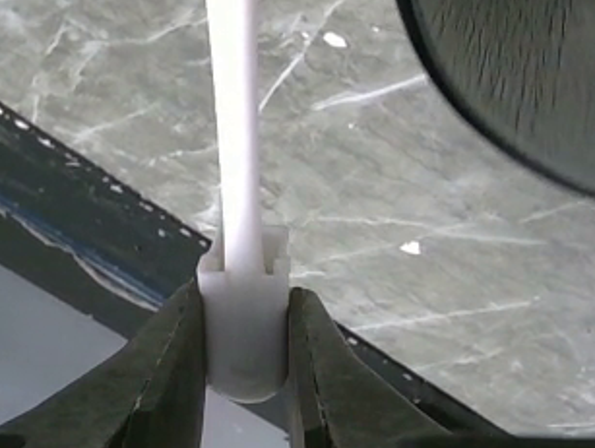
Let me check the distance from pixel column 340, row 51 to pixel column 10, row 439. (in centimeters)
21.6

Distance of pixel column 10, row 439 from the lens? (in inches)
2.9

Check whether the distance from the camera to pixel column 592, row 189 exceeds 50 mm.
Yes

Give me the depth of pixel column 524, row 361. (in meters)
0.372

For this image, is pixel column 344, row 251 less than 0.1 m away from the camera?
No

